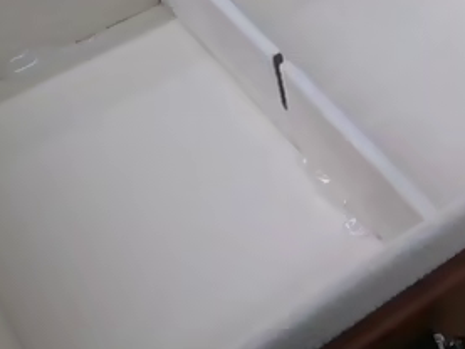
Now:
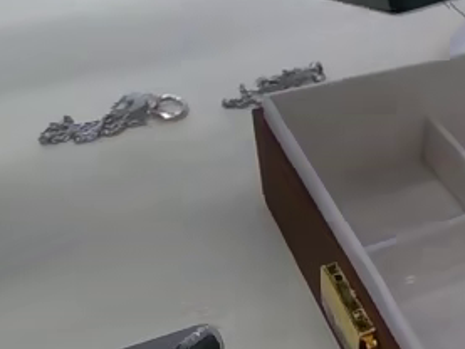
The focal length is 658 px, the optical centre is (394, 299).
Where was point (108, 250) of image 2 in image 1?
out of view
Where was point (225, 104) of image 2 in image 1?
out of view
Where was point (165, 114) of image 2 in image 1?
out of view
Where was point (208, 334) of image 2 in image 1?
on the gripper
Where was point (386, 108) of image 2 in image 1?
out of view
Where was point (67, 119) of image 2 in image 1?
out of view
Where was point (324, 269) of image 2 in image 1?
out of view
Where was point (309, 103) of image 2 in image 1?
out of view
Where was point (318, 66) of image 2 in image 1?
out of view
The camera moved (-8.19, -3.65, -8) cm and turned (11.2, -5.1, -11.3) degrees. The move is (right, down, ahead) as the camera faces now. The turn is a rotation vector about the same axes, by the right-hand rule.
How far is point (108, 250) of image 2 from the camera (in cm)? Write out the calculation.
Match in image 1: out of view, so can't triangulate
Depth by eye ~ 29.1 cm
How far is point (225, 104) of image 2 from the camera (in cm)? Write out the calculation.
Match in image 1: out of view, so can't triangulate
Depth by eye ~ 36.7 cm
